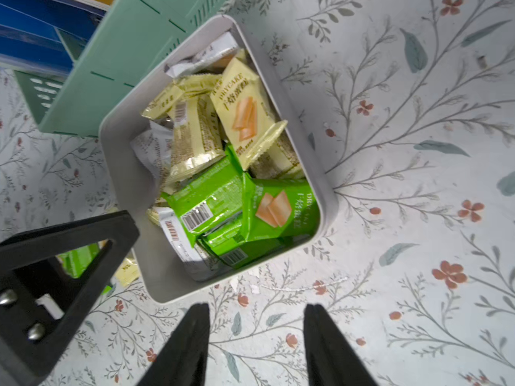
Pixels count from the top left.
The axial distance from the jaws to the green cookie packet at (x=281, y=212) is 10.5 cm.
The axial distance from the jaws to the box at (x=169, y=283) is 11.7 cm.
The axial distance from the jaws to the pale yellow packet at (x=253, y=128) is 12.5 cm.
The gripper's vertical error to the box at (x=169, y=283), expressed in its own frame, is 11.7 cm down.
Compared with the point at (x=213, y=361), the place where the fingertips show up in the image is higher.
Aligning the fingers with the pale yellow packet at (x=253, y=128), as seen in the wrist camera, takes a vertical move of 2.7 cm up.
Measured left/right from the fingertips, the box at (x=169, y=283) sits 9.0 cm to the left.
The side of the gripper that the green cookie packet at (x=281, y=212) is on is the right.
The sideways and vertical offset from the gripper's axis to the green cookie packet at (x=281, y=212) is 1.6 cm to the right and 3.0 cm down.
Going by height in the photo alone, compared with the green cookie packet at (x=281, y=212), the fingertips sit lower.
